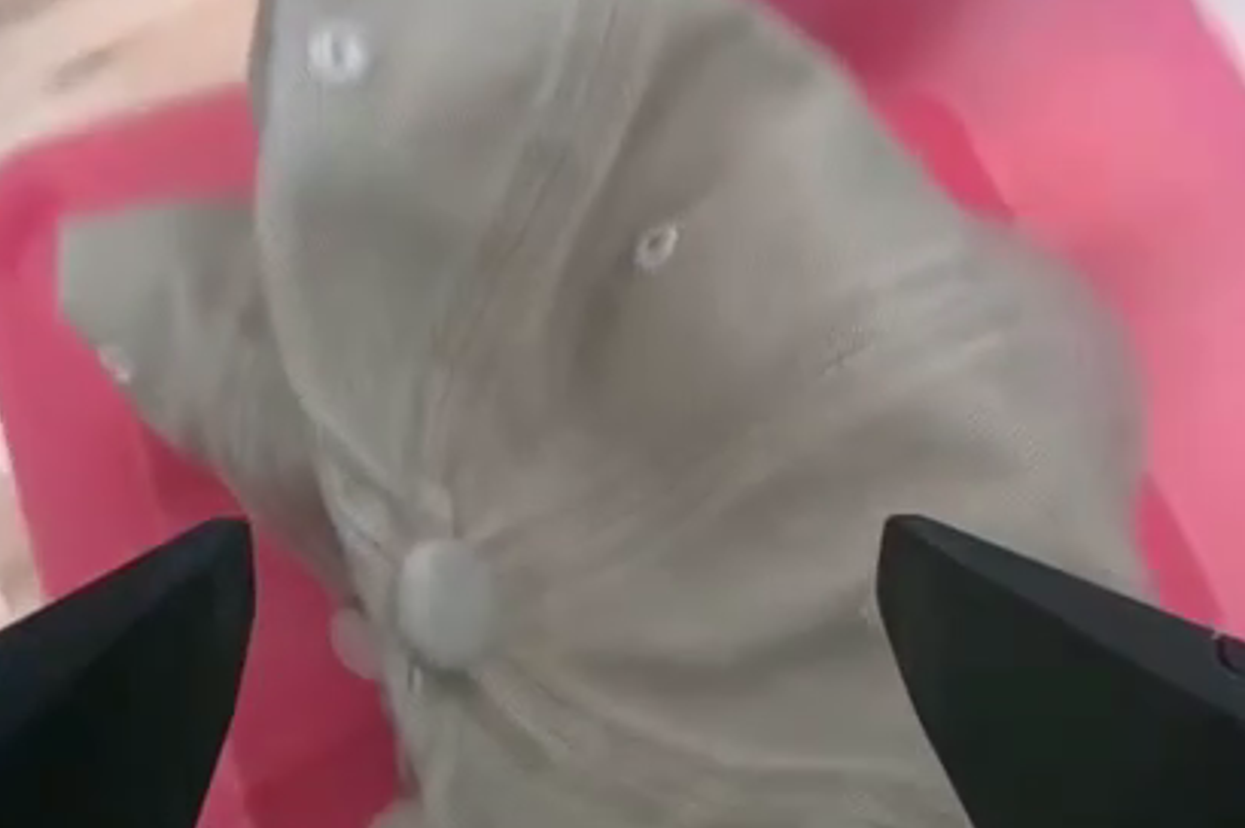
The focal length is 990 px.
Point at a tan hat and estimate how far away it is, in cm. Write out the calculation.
Pixel: (662, 388)
Edge pixels: (138, 412), (1136, 412)
Span in the image = 1136 − 138 = 998 px
Actual span ≈ 16.5 cm
Depth = focal length × actual span / span in the image = 990 × 16.5 / 998 = 16.4 cm
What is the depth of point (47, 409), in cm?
18.2
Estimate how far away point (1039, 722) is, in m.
0.081
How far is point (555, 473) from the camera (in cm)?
15.1
